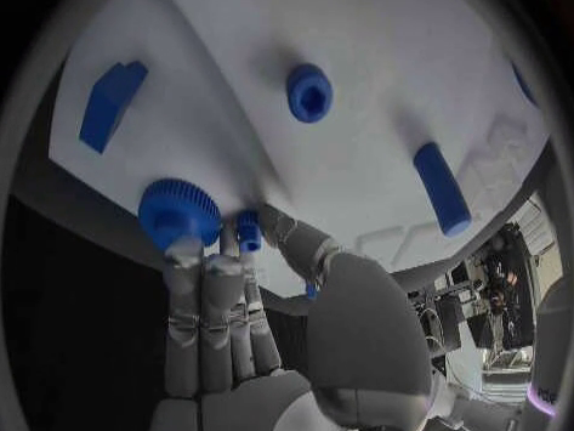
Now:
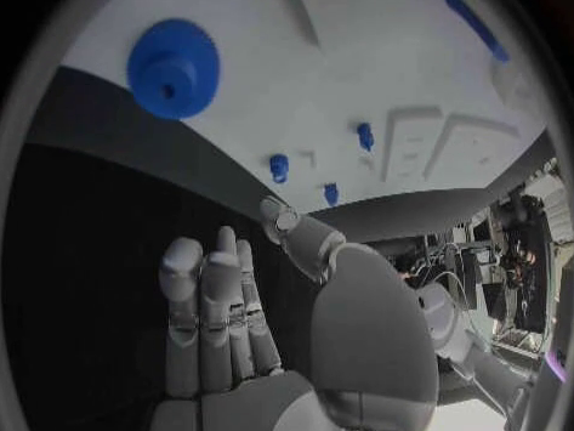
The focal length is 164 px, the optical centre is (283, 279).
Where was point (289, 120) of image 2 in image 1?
[272, 249]
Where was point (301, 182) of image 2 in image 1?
[283, 281]
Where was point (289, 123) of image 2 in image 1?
[272, 250]
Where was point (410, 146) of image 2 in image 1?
[377, 254]
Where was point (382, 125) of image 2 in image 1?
[352, 245]
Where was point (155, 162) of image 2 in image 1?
[156, 261]
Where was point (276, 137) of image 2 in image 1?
[261, 258]
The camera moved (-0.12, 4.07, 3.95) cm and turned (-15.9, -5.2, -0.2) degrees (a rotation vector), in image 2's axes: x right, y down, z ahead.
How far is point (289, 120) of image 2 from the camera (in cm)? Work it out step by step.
Same point in image 1: (272, 249)
Lens distortion: too large to triangulate
Depth ≈ 11.9 cm
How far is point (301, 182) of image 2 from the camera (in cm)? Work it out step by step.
Same point in image 1: (283, 281)
Lens distortion: too large to triangulate
Depth ≈ 22.1 cm
